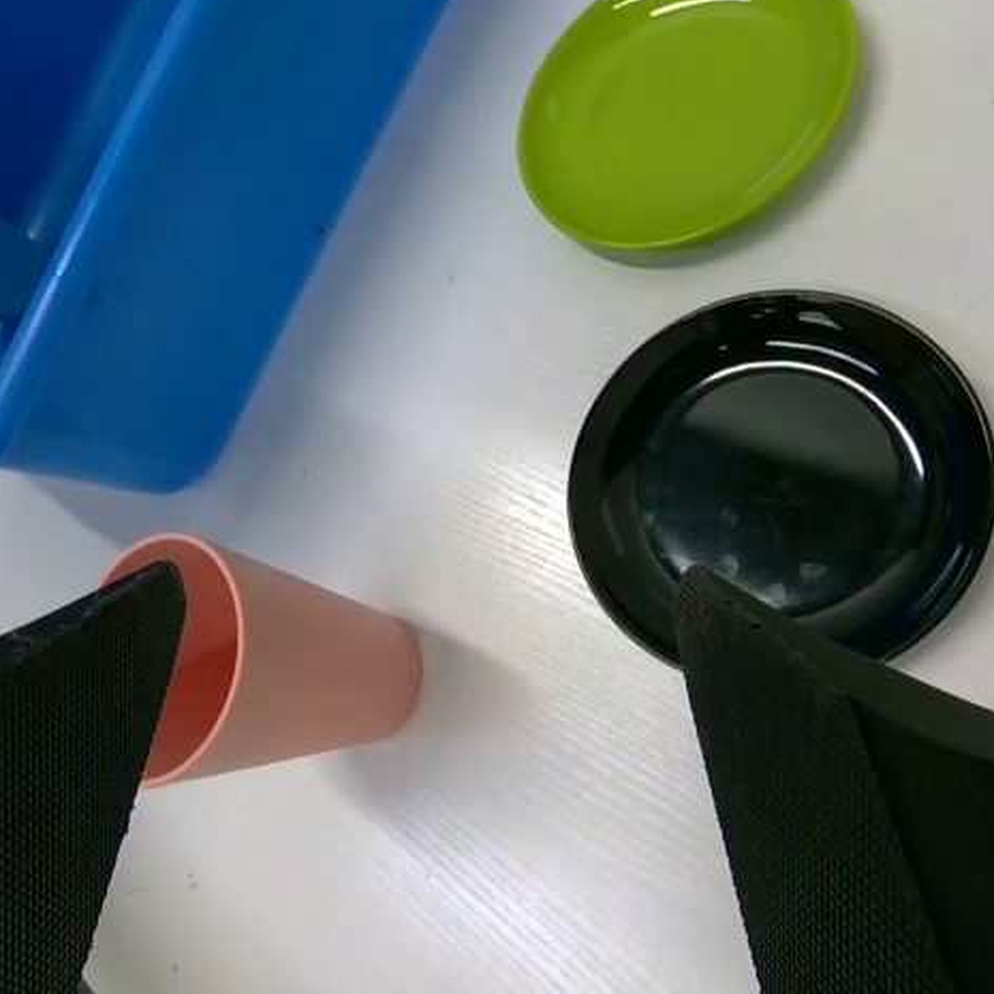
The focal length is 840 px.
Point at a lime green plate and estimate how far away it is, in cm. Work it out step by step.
Location: (680, 105)
Edges: (524, 109), (843, 109)
Size in pixels = 843 - 524 = 319 px
Actual size ≈ 14.7 cm
Distance = focal length * actual size / size in pixels = 840 * 14.7 / 319 = 38.7 cm
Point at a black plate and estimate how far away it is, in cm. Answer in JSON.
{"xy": [789, 443], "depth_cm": 31.5}
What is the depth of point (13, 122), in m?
0.62
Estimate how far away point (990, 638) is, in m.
0.27
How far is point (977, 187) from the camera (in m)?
0.31
